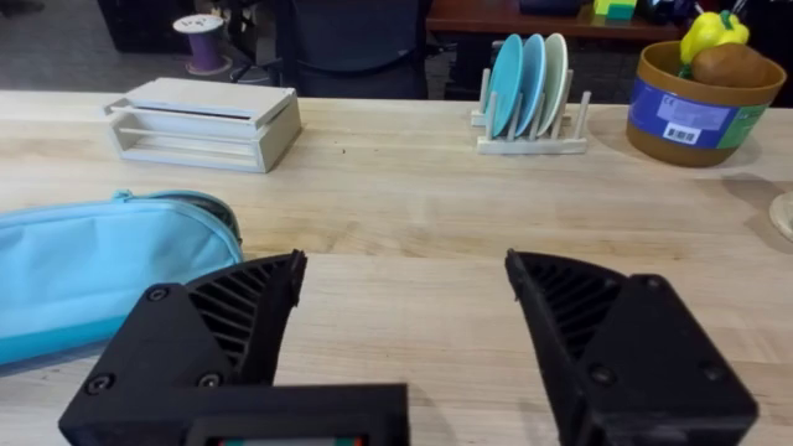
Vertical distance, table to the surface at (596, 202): 0 inches.
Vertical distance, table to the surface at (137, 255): 2 inches.
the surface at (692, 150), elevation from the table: 1 inch.
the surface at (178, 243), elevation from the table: 2 inches.
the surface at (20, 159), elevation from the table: 0 inches.
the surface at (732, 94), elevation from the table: 4 inches.
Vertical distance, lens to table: 11 inches.
